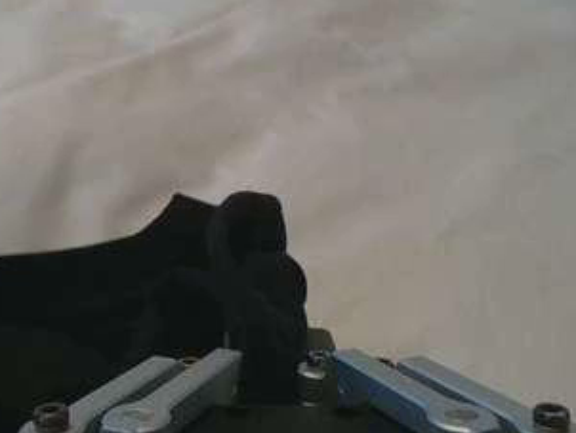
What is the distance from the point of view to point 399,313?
36.0 centimetres

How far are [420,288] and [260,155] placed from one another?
4.78 inches

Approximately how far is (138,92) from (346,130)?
0.134m

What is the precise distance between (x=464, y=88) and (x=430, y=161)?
11.8 cm

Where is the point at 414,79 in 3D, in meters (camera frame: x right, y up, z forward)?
(0.093, 0.102, 0.555)

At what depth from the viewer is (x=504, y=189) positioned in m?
0.468

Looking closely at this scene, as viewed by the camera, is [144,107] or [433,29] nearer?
[144,107]

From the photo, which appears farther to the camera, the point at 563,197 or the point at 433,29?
the point at 433,29

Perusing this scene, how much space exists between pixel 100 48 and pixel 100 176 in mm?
126

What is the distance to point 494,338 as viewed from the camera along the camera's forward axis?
364 mm

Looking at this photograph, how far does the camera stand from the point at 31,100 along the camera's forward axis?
1.275 feet

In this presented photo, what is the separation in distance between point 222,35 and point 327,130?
11.1 centimetres

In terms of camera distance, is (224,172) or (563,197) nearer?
(224,172)

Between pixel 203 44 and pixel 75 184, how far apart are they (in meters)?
0.177

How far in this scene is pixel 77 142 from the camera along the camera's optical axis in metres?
0.377

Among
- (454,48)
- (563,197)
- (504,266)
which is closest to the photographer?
(504,266)

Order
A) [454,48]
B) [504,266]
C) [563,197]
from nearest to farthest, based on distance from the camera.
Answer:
[504,266], [563,197], [454,48]

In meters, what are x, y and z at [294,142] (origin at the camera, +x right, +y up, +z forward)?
(0.004, 0.046, 0.452)

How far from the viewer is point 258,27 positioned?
21.12 inches

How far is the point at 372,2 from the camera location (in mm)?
632

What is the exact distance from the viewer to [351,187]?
0.429 meters

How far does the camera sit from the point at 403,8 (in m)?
0.648

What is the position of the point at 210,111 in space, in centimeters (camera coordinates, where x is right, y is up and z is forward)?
(-4.7, 6.4, 45.0)
